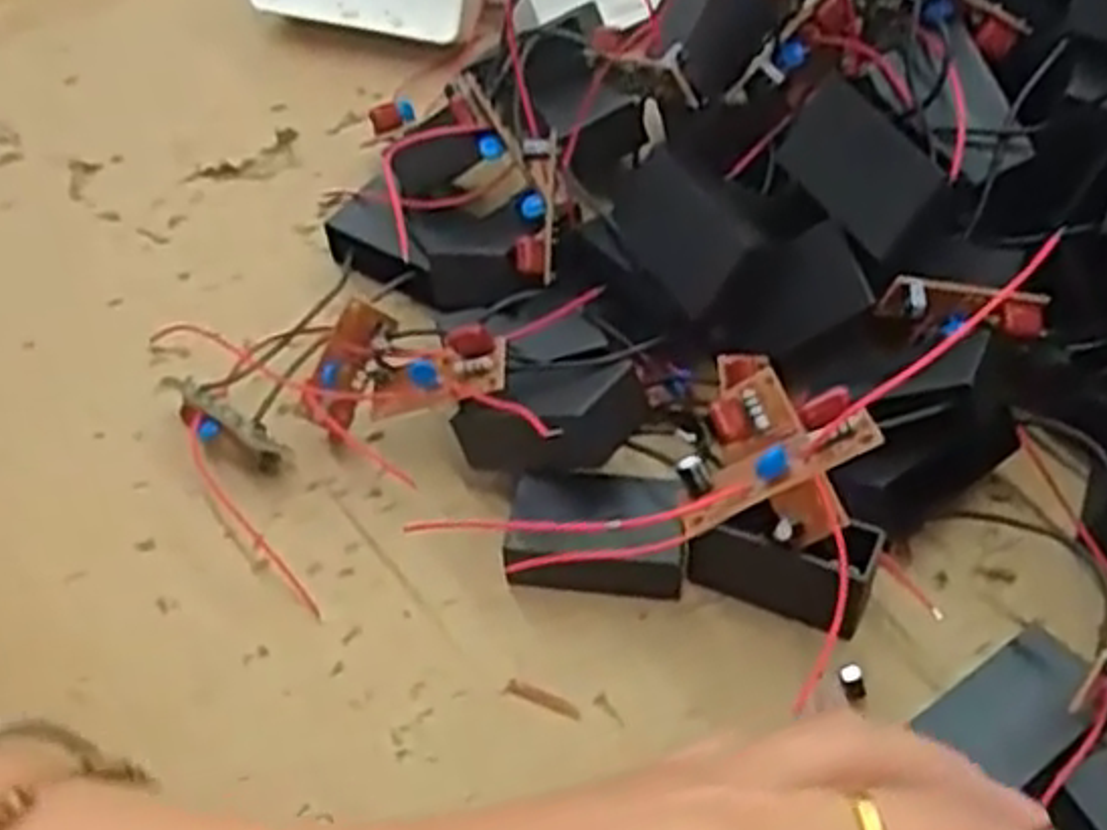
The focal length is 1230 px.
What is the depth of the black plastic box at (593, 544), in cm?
33.7
